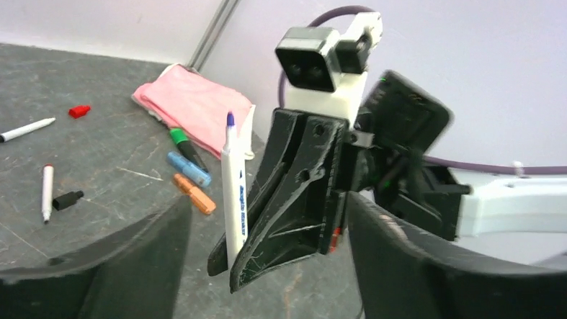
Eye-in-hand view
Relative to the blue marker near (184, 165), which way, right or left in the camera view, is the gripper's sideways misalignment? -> right
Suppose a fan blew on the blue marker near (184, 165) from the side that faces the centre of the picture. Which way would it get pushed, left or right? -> left
